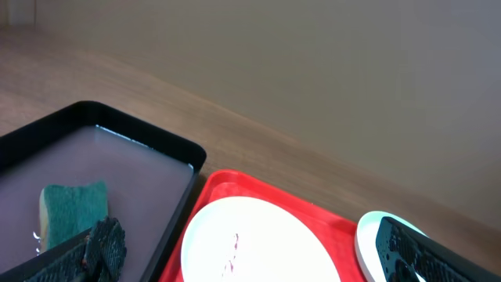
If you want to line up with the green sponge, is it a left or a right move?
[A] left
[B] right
A
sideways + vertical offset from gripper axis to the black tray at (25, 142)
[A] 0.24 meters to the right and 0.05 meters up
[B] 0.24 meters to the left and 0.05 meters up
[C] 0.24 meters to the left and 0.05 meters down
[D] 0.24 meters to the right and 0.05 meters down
C
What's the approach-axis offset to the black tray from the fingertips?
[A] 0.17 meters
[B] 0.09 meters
A
